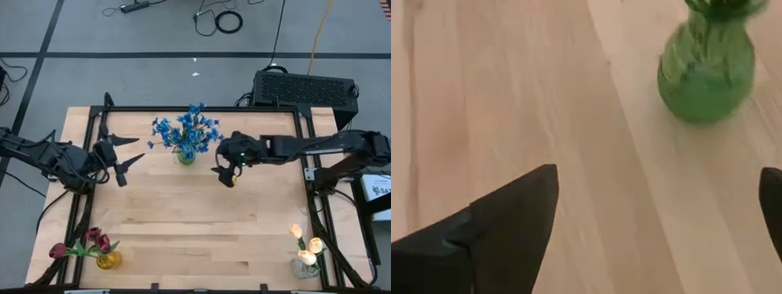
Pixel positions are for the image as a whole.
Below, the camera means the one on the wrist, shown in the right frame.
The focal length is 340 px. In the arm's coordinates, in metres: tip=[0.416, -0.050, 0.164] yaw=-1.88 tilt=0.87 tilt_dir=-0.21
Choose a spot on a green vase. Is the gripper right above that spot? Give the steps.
Green vase: pixel (706, 70)
Going straight down, the gripper lands at: (669, 253)
Error right in the image ≈ 0.031 m
Error up in the image ≈ 0.106 m
Image right, in the arm's axes = (cos(yaw), sin(yaw)) = (cos(-1.88), sin(-1.88)) = (-0.304, -0.953)
Image up, in the arm's axes = (-sin(yaw), cos(yaw)) = (0.953, -0.304)
Move = error right × image right + error up × image up = 0.031 × (-0.304, -0.953) + 0.106 × (0.953, -0.304) = (0.092, -0.062) m
Goal = tip + move = (0.416, -0.050) + (0.092, -0.062) = (0.508, -0.112) m
Length of the move = √(0.092² + (-0.062)²) = 0.111 m
Lined up (within 0.02 m)? 0.111 ≥ 0.02, so no
